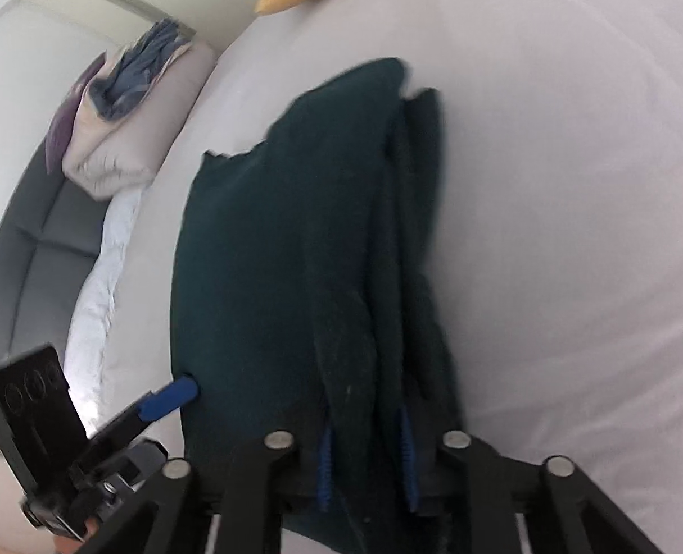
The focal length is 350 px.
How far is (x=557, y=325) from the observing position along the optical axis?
0.301 feet

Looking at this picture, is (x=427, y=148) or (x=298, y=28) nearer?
(x=427, y=148)

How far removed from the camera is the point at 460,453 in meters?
0.068

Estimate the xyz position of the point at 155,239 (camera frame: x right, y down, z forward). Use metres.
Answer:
(-0.399, -0.082, 0.665)

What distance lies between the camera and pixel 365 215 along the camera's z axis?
132 mm

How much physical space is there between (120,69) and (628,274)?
4.463 ft

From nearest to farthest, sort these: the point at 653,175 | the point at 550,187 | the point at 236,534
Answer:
1. the point at 236,534
2. the point at 653,175
3. the point at 550,187

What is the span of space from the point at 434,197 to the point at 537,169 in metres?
0.047

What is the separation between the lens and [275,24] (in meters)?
0.693

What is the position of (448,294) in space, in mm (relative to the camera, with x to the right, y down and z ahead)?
(40, 7, 127)

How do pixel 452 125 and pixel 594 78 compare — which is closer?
pixel 594 78

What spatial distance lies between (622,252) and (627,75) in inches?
3.34

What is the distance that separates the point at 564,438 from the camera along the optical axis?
0.253ft

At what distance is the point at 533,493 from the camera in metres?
0.058

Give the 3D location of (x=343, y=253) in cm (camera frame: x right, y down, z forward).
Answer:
(0.1, -0.8, 12.5)

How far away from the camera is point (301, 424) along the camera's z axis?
87 millimetres

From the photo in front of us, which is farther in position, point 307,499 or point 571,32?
point 571,32

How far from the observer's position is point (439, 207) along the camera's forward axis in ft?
0.470

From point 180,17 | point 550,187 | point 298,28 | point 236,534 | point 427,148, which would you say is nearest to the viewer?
point 236,534

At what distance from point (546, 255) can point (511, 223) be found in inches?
0.77

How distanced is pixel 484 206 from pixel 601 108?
0.068 meters

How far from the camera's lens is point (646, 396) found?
2.46 inches

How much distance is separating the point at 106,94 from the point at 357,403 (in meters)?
1.265
